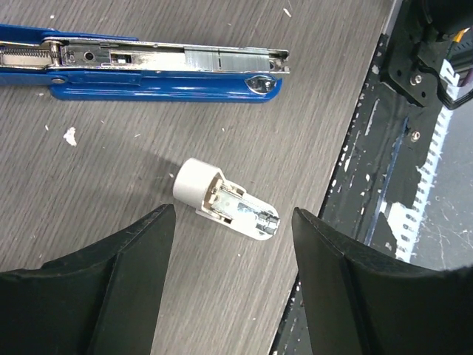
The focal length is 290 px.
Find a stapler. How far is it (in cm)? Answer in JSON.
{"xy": [148, 70], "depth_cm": 15.7}
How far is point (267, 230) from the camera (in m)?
0.217
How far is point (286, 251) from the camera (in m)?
0.233
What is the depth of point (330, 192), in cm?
25.2
